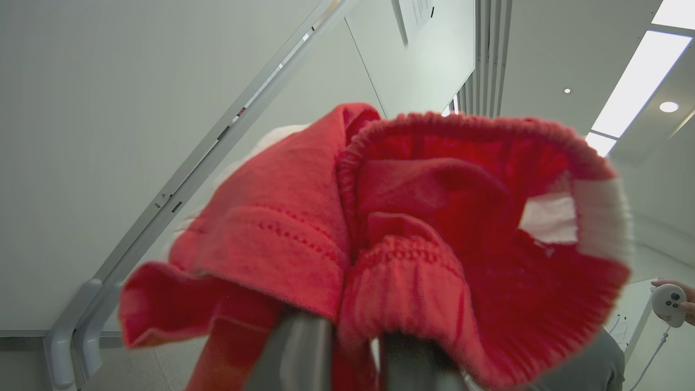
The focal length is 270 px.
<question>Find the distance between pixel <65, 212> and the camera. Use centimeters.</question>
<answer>Roughly 52 centimeters from the viewpoint.</answer>
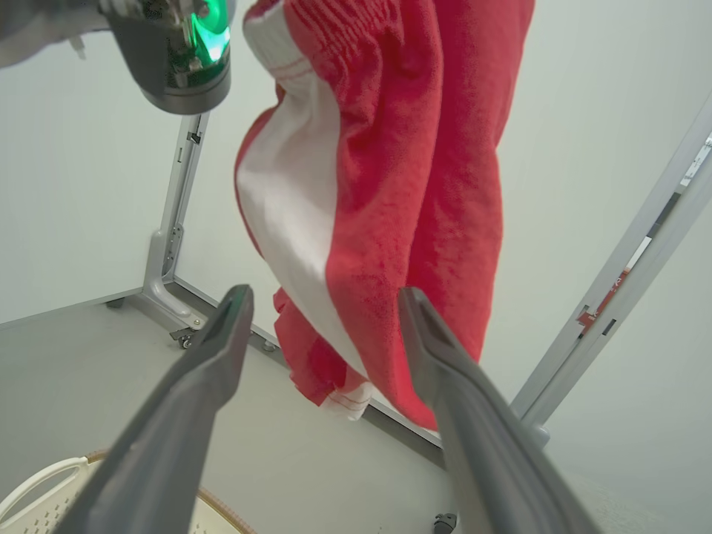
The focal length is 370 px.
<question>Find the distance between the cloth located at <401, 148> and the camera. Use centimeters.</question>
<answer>Roughly 12 centimeters from the viewpoint.</answer>
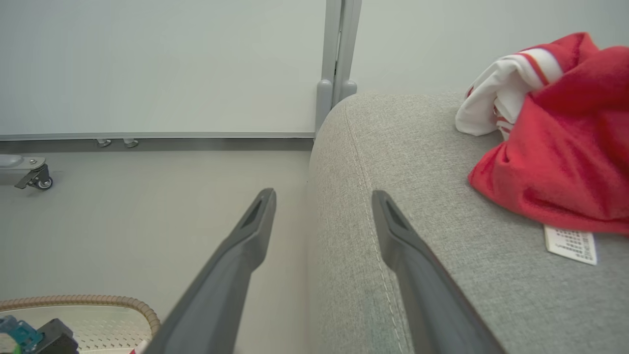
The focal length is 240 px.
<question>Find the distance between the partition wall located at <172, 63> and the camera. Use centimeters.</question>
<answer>Roughly 55 centimeters from the viewpoint.</answer>
